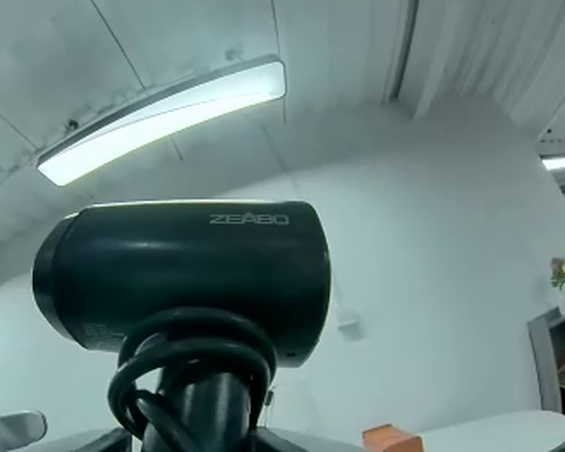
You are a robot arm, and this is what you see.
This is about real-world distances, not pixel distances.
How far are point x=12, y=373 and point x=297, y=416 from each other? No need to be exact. 188 cm.
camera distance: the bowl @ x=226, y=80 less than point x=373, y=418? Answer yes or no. Bowl not found.
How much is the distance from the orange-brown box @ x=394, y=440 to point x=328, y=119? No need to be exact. 177 cm.
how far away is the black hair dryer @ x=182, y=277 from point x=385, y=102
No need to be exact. 215 cm.
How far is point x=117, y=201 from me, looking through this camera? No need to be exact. 153 cm.
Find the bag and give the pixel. Bag not visible.
